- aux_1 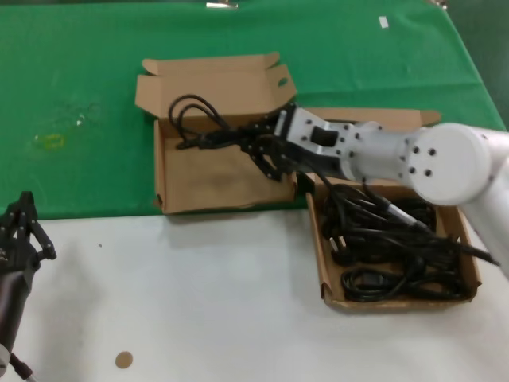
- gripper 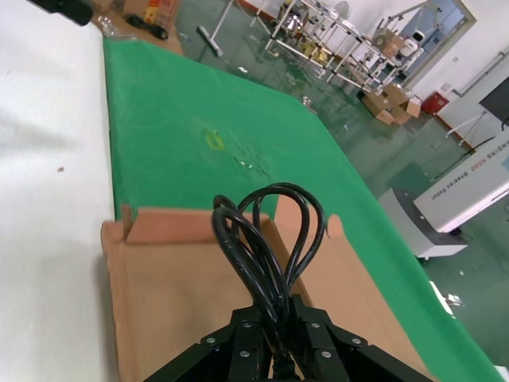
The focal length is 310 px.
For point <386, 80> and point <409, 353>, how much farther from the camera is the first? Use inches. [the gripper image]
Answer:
178
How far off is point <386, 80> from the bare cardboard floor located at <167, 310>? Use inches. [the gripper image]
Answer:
216
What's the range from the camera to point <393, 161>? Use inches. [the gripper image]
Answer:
144
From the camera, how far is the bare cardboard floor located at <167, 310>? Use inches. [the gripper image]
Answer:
12
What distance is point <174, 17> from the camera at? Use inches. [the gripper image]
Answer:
60
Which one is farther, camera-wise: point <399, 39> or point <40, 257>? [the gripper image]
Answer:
point <399, 39>
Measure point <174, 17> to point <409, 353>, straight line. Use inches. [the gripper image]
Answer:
65
